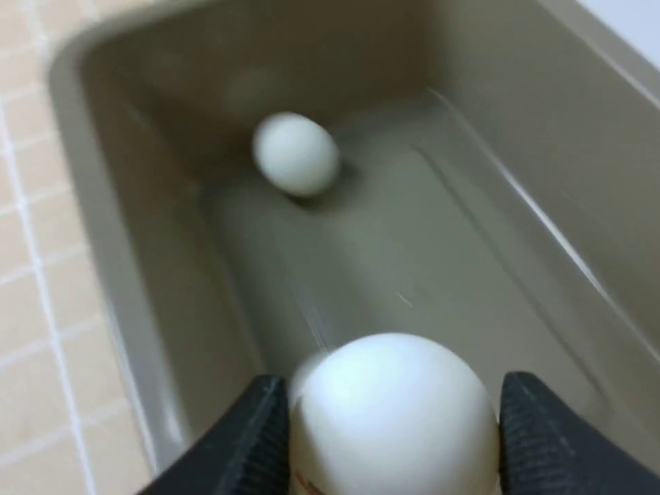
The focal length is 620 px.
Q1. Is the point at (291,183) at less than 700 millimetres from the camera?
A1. yes

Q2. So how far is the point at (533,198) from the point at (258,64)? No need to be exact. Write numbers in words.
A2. one hundred sixty-six millimetres

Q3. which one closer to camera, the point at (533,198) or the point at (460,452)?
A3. the point at (460,452)

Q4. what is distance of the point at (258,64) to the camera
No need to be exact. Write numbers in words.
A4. three hundred fifty millimetres

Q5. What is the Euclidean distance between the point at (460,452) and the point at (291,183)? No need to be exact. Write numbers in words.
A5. two hundred forty-two millimetres

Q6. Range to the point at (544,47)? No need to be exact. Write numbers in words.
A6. two hundred sixty-nine millimetres

